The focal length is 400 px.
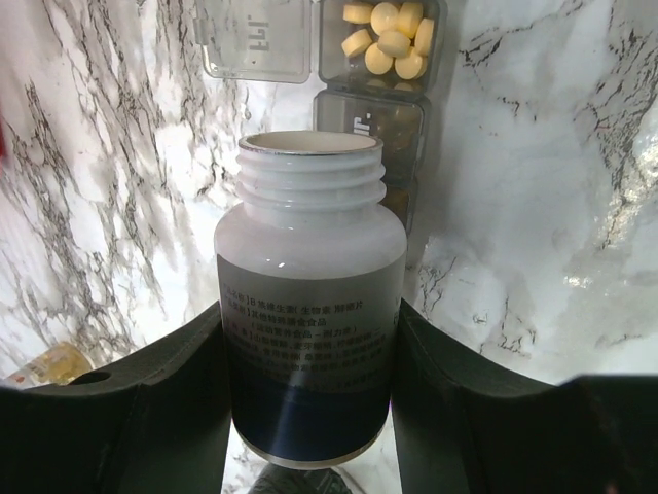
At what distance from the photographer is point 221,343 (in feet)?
0.370

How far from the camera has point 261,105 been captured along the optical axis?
177 millimetres

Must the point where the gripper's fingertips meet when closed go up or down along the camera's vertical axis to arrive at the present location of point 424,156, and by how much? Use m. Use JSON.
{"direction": "up", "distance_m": 0.055}

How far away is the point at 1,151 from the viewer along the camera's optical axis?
0.301 m

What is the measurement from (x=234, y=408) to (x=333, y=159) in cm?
7.7

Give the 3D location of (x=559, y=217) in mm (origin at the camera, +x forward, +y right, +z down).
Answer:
(143, 81, -12)

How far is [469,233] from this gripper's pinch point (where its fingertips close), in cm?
6.8

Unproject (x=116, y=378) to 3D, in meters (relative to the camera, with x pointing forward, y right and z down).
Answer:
(0.074, -0.040, 0.023)

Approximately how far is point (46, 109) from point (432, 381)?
287 millimetres

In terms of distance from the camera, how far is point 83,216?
292 mm

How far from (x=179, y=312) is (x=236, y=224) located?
0.226 metres

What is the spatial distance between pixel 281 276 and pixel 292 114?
0.353 ft

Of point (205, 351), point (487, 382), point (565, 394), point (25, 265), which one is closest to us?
point (565, 394)

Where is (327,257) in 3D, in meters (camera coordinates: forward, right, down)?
(0.085, -0.001, 0.001)

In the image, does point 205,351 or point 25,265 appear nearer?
point 205,351

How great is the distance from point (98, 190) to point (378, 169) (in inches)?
9.52

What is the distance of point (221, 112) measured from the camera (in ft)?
0.620

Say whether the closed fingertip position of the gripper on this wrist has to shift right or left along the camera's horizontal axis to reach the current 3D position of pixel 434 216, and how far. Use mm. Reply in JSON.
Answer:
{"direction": "right", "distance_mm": 48}

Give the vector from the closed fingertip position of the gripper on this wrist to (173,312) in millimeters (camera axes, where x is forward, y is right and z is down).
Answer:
(149, -112, 26)

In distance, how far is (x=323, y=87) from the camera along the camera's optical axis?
160 mm

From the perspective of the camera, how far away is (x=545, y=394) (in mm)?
42

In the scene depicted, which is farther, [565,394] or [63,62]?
[63,62]

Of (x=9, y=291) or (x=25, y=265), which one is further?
(x=9, y=291)

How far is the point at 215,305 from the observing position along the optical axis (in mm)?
128

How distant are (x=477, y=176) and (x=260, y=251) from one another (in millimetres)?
97

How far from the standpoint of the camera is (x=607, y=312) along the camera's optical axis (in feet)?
0.495

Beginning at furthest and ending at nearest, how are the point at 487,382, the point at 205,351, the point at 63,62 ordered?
1. the point at 63,62
2. the point at 205,351
3. the point at 487,382
